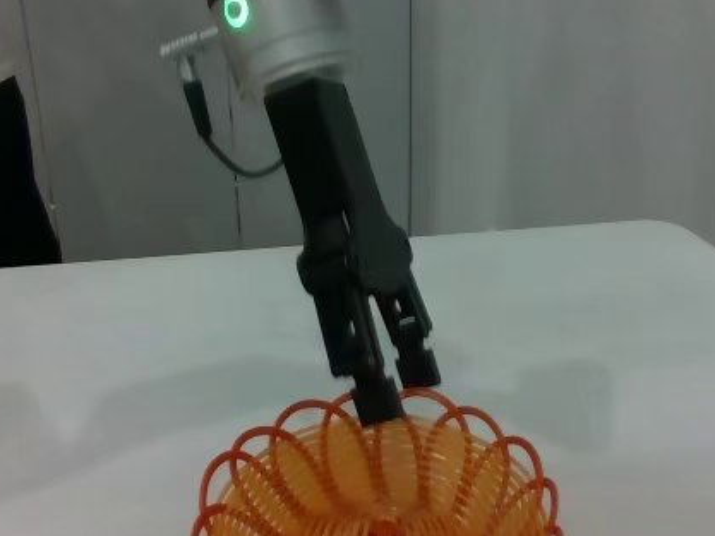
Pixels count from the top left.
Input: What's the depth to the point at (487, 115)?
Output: Maybe 1.75 metres.
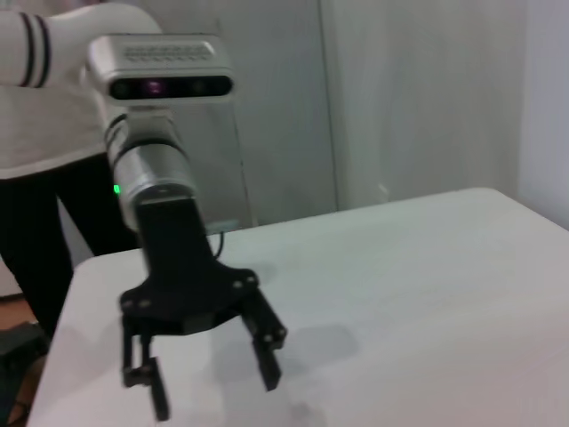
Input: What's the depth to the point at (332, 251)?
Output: Maybe 0.68 metres.
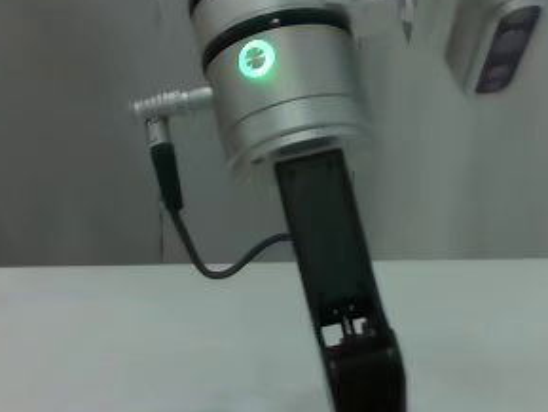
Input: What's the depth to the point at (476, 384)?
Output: Maybe 0.67 metres.
